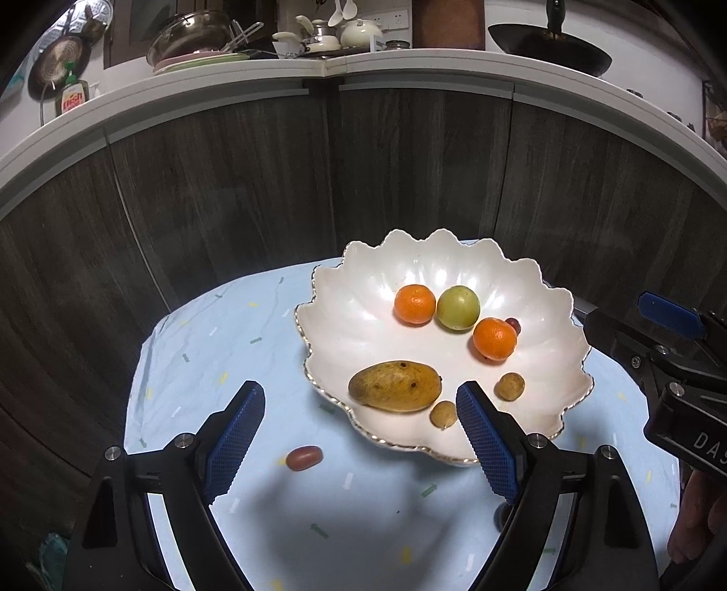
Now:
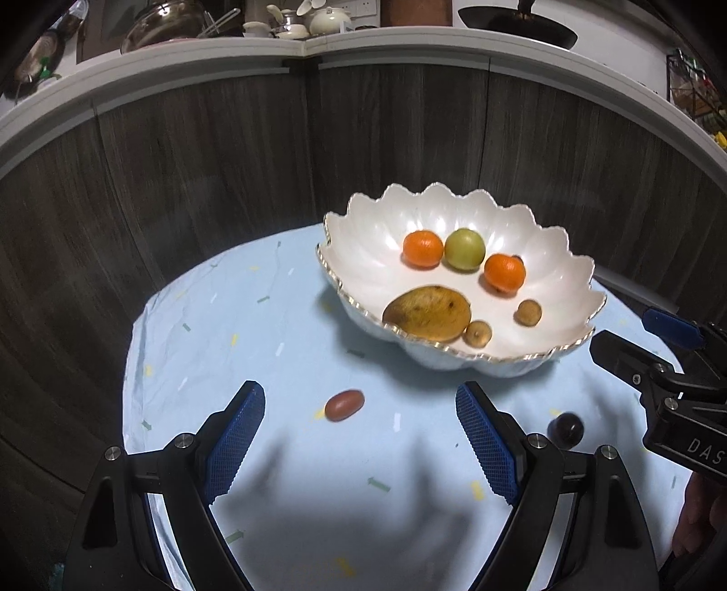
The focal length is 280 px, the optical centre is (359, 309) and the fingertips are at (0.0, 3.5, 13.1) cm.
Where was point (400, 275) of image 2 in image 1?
[387, 330]
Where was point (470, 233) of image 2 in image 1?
[465, 293]
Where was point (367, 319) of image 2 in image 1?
[323, 396]
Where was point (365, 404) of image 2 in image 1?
[323, 460]
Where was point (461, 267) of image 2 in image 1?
[451, 327]
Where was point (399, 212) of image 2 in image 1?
[398, 260]
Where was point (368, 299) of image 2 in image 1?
[344, 359]
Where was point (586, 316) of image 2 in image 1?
[566, 404]
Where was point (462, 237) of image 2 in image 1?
[455, 297]
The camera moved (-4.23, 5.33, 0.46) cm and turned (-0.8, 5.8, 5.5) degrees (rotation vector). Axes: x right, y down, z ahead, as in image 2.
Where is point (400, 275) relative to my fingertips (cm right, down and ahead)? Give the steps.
In image 1: (387, 330)
Lens distortion: small
Corrected for the turn = (387, 330) rotated by (0.8, -5.8, -5.5) degrees = (360, 325)
Shift in y = 325 - 275 = 50 px
Pixels from centre = 325 - 309 = 16 px
Depth = (focal length · move down - pixels from centre · move ahead) / shift = (280 · 5.33 - 16 · 0.46) / 50 = (1492.4 - 7.36) / 50 = 1485.04 / 50 = 29.7 cm
Right of the camera = (x - centre x) · depth / focal length = (400 - 359) · 29.7 / 280 = 4.3 cm
Down from the camera = (y - centre y) · depth / focal length = (275 - 309) · 29.7 / 280 = -3.6 cm
Offset = (right, down, depth) - fingertips = (4.3, -3.6, 29.7) - (0.0, 3.5, 13.1) = (4.3, -7.1, 16.6) cm
Is that point where the fingertips would close? no
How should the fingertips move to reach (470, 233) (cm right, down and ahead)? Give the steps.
In image 1: (465, 293)
Lens distortion: too large to triangulate
Depth by eye ≈ 28.1 cm
Right of the camera ≈ 12.1 cm
Down from the camera ≈ -8.3 cm
Offset = (right, down, depth) - fingertips = (12.1, -8.3, 28.1) - (0.0, 3.5, 13.1) = (12.1, -11.8, 15.0) cm
Is that point where the fingertips would close? no
